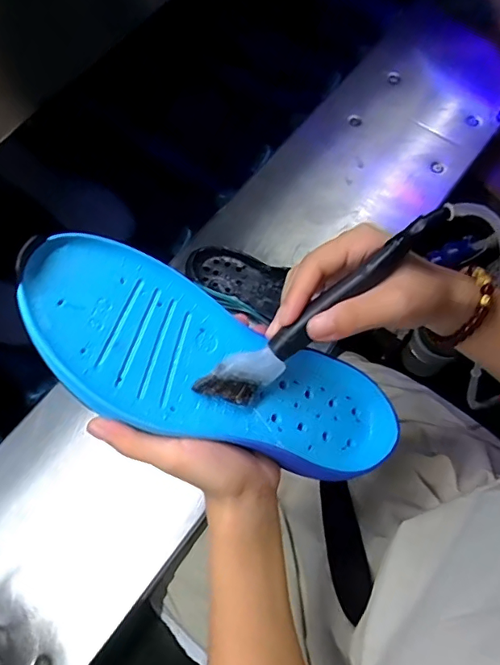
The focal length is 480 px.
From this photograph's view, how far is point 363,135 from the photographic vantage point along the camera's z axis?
73.9 centimetres

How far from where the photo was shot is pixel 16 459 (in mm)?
565

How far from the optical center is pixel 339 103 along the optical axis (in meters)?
0.76

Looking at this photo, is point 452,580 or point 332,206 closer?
point 452,580

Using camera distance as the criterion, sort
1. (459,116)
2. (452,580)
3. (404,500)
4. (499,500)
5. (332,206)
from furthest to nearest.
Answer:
(459,116) > (332,206) > (404,500) > (499,500) > (452,580)

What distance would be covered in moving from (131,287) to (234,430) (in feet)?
0.35

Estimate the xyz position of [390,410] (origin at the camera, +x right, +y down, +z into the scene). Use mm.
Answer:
(99, 55, 338)

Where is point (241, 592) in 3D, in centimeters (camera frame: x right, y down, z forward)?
(-0.5, 15.8, 29.0)

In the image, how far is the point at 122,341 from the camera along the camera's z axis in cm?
28.1

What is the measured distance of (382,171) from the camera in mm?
717

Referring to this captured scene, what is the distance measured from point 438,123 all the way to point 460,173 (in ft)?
0.33

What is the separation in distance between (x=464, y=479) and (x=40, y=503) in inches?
17.75

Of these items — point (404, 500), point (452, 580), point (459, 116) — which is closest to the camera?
point (452, 580)

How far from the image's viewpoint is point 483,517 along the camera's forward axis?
0.30m

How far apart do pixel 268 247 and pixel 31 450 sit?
1.317 feet

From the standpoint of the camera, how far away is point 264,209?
0.68m

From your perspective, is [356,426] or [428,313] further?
[356,426]

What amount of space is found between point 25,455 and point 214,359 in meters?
0.38

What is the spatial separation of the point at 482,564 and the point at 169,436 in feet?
0.60

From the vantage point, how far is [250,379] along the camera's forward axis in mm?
295

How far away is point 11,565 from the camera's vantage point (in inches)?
20.41

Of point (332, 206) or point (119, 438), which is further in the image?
point (332, 206)

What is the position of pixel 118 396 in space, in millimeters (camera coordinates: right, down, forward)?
(-74, 36, 267)
